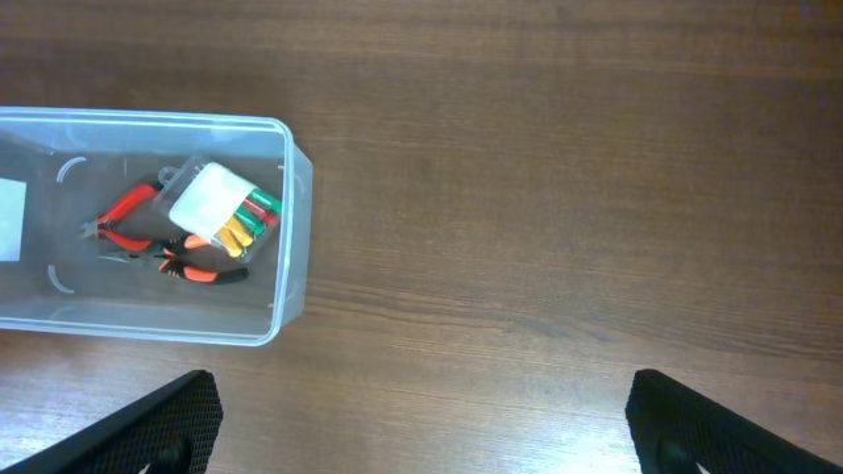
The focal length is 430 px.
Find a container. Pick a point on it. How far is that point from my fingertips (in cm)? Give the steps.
Where the fingertips would meet: at (416, 392), depth: about 9.5 cm
Container: at (77, 153), depth: about 46.1 cm
Forward = object depth - fingertip depth = 46.1 - 9.5 = 36.6 cm
Right of the fingertips: about -37.1 cm
Down from the fingertips: about -12.5 cm
Distance = sqrt(forward^2 + right^2 + down^2) = sqrt(36.6^2 + (-37.1)^2 + (-12.5)^2) = 53.6 cm
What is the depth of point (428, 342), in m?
0.430
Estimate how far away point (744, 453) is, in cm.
6.1
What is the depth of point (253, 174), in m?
0.444
